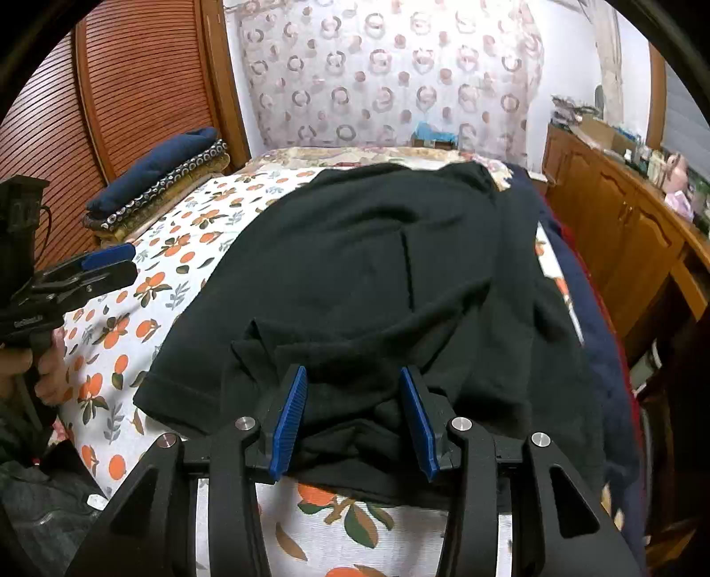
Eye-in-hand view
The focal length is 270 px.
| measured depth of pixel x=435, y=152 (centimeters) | 117 |
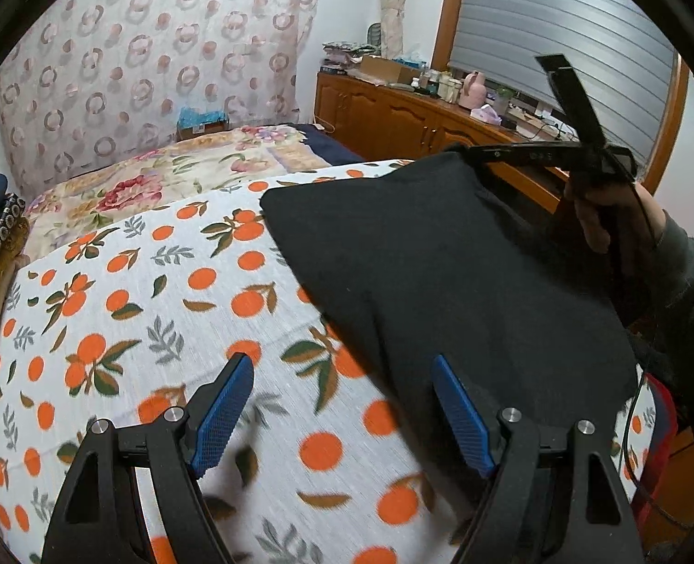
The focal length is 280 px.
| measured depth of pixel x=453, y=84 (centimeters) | 122 |
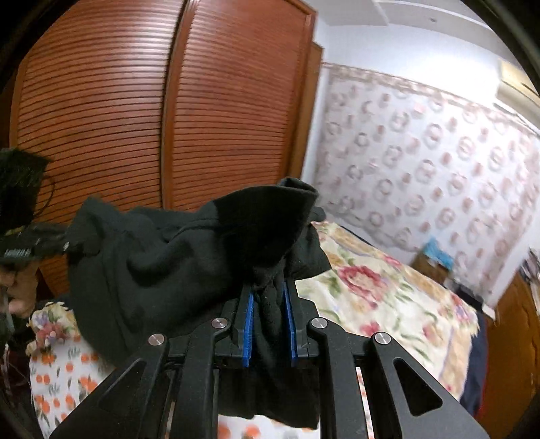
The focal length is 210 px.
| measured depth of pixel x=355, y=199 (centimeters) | 177 |
